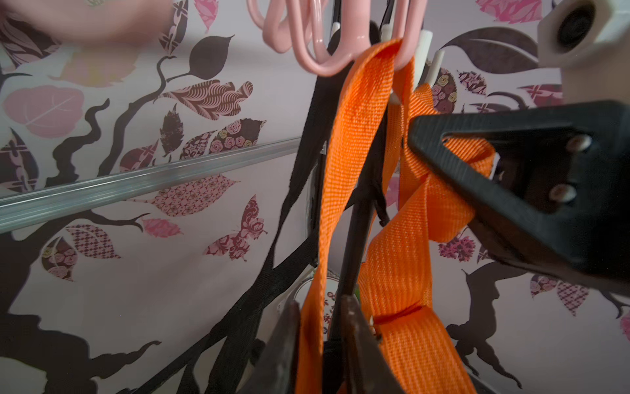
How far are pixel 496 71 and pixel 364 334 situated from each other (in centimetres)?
52.9

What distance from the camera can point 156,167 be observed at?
352mm

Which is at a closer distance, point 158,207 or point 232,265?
point 158,207

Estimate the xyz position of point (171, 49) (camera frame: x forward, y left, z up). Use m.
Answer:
(0.324, 0.215, 0.193)

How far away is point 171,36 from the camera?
0.319m

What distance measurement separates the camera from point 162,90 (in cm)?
33.6

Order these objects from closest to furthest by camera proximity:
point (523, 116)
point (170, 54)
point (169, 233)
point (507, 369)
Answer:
point (523, 116) → point (170, 54) → point (169, 233) → point (507, 369)

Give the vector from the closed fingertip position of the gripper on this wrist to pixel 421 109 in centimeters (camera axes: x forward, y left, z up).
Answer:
(2.5, -5.7, 9.1)

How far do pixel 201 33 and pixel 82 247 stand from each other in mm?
357

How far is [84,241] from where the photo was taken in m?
0.332

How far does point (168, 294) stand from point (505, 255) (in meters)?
0.574

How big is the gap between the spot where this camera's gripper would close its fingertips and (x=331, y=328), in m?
0.017

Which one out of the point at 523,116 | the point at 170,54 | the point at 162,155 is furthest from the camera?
the point at 162,155

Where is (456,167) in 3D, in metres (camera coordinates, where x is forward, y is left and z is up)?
(0.108, -0.068, 0.010)

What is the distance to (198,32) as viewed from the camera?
0.342 m

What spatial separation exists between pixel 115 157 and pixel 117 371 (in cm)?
40.3

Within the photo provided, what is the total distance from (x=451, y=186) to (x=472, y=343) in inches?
27.20

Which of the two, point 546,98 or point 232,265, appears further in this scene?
point 232,265

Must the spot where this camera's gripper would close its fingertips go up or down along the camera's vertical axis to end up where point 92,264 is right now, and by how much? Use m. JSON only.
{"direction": "down", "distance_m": 0.062}

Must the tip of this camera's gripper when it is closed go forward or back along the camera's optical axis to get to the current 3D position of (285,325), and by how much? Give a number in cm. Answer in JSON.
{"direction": "back", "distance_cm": 1.7}

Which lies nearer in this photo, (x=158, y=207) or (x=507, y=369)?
(x=158, y=207)

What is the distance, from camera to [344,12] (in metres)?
0.091

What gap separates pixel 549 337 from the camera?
1.537 feet

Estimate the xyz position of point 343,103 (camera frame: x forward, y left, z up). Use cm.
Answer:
(8.3, -1.0, 3.0)

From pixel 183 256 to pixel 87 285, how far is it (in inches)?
5.69

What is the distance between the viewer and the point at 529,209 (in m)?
0.099

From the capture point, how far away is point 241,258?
1.992 ft
